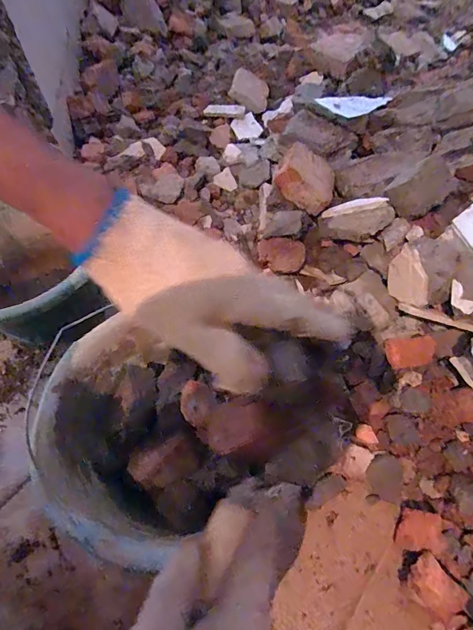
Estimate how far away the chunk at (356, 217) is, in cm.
53.4
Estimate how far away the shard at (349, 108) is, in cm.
67.1
